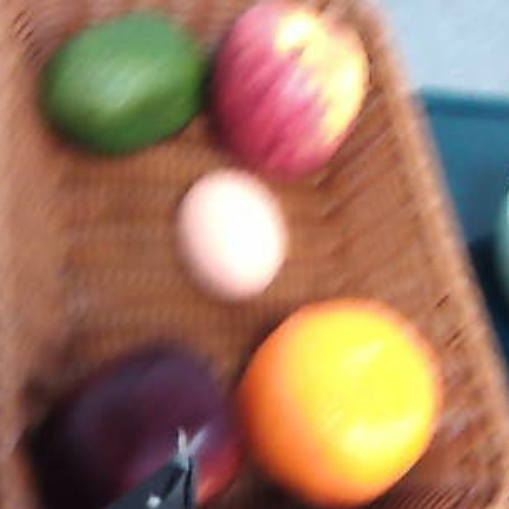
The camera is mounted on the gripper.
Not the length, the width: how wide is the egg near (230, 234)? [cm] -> Around 4.6 centimeters, I'd say.
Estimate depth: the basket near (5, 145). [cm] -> Maybe 29.0 centimeters.
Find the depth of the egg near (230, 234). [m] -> 0.327 meters or so.
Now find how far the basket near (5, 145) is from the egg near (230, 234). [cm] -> Straight line: 9.2 centimeters.
